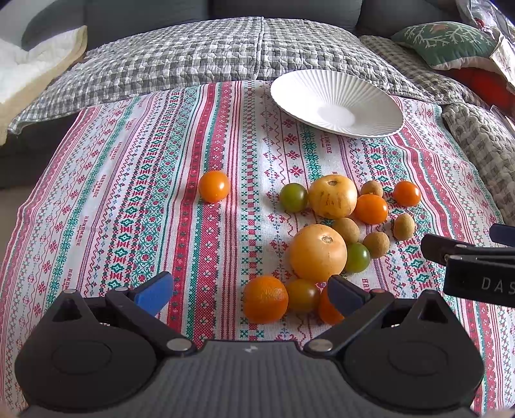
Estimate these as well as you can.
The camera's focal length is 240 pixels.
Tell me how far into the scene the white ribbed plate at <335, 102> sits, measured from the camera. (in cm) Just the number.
35.2
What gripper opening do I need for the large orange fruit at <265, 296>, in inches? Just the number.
1.3
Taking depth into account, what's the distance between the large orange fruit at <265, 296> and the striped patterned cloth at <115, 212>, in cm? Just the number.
19.6
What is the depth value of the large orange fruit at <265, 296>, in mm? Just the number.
165
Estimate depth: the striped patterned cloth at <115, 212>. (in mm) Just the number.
247
